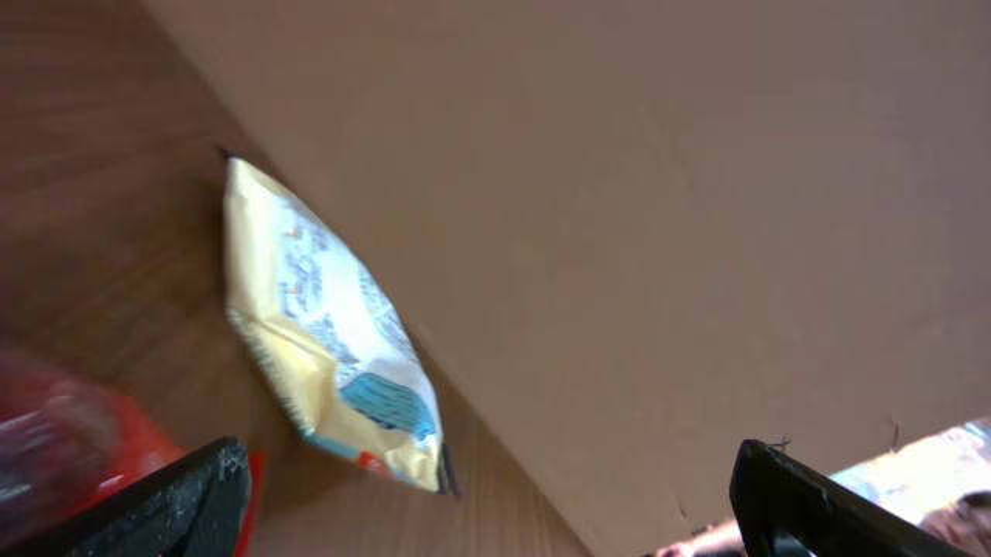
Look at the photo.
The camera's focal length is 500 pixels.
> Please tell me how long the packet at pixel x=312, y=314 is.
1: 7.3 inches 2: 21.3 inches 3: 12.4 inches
1
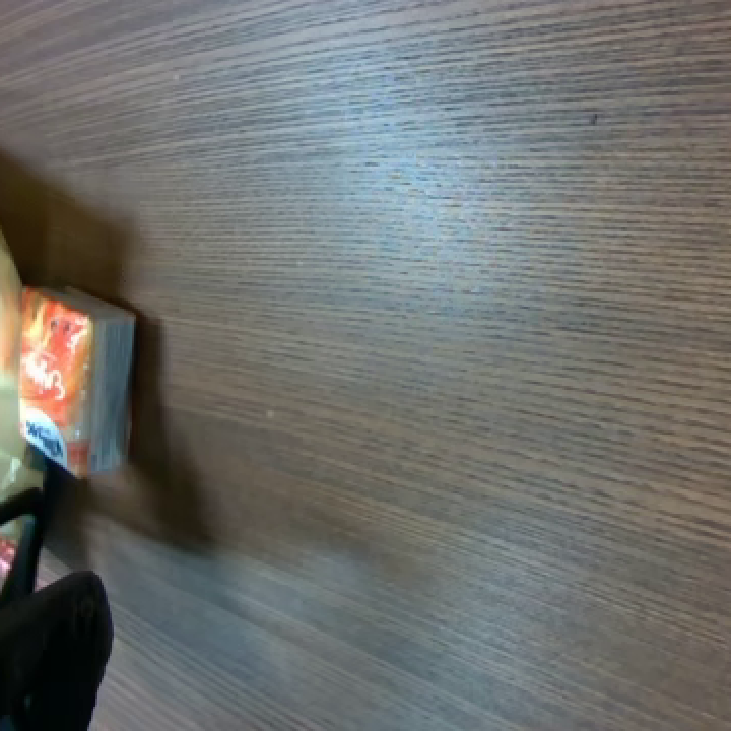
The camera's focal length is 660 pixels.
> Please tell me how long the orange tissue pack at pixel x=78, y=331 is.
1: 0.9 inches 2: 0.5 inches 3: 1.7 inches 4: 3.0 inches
4
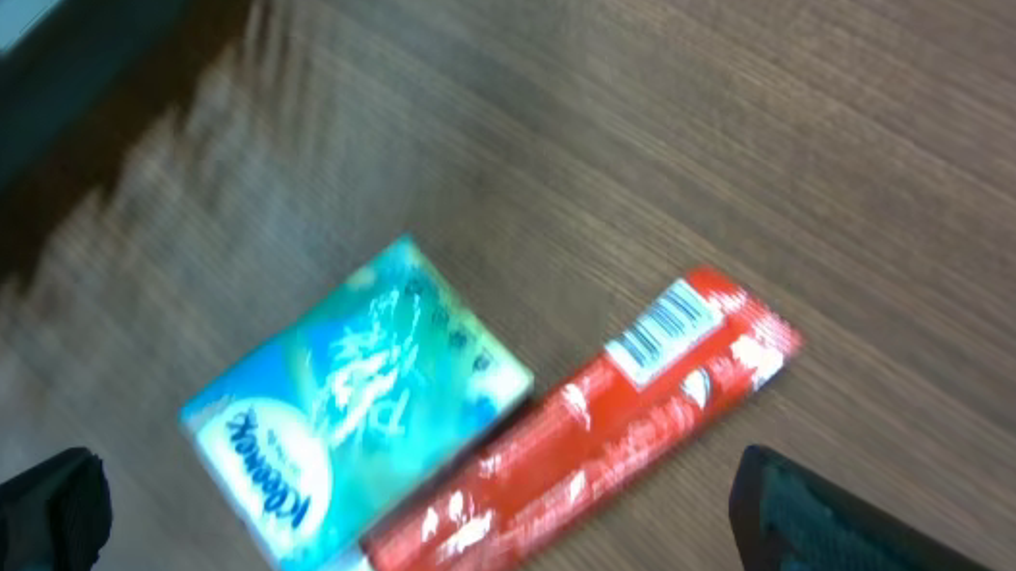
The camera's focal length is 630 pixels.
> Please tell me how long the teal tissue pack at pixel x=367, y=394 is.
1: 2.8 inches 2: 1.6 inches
1
